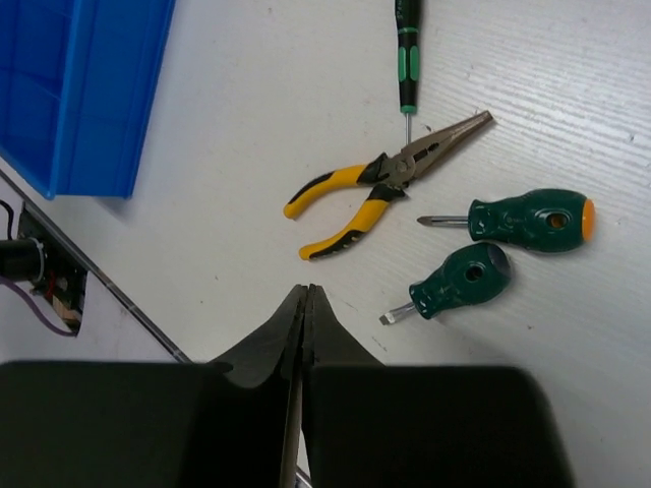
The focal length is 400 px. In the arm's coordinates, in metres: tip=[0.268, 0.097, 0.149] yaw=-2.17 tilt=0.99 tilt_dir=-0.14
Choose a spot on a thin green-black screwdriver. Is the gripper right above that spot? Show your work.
Thin green-black screwdriver: at (407, 51)
Where the gripper would land: (434, 267)
Gap right in the picture ≈ -0.015 m
Gap up in the picture ≈ 0.140 m
Picture right, in the arm's axes = (cos(yaw), sin(yaw)) = (cos(-2.17), sin(-2.17)) = (-0.564, -0.826)
Picture up, in the arm's axes = (-sin(yaw), cos(yaw)) = (0.826, -0.564)
Move = gap right × picture right + gap up × picture up = -0.015 × (-0.564, -0.826) + 0.140 × (0.826, -0.564) = (0.124, -0.067) m
Goal = tip + move = (0.268, 0.097) + (0.124, -0.067) = (0.392, 0.030) m
Distance to move = √(0.124² + (-0.067)²) = 0.141 m
Lined up (within 0.02 m)? 0.141 ≥ 0.02, so no
